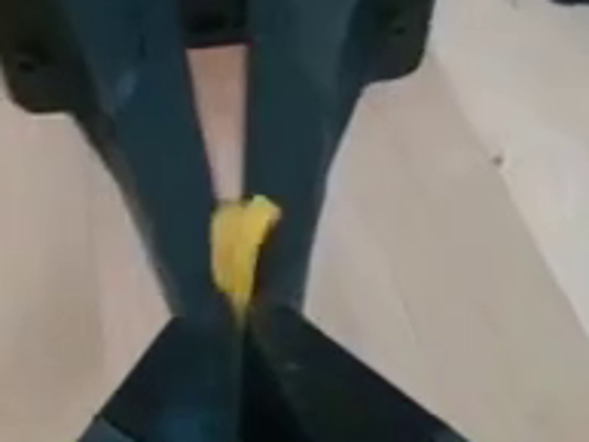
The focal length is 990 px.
Range to the spot at x=587, y=108? Give it in cm. Tell me briefly.
36.2 cm.
Find the distance between the spot at x=157, y=416 and the camera. Give it in cm. Tell me briefly.
The spot at x=157, y=416 sits about 7.5 cm away.
Is the spot at x=111, y=214 less than 20 cm away from where the picture was taken?
No
Camera-to-spot at x=230, y=257 range? Give it in cm. Tell me briefly.
Close to 11.9 cm.
How far is the spot at x=7, y=163 from the spot at x=157, y=416? Give it in cm. Tell me briefly.
Around 31.2 cm.
How much distance separates the camera from the spot at x=273, y=434? Give it in cm. Tell me briefly.
8.7 cm or so.
Under 20 cm from the camera, the spot at x=587, y=172?
No
What's the camera's distance to the spot at x=7, y=163? Give it in cm. Tell me briefly.
The camera is 36.9 cm from the spot at x=7, y=163.
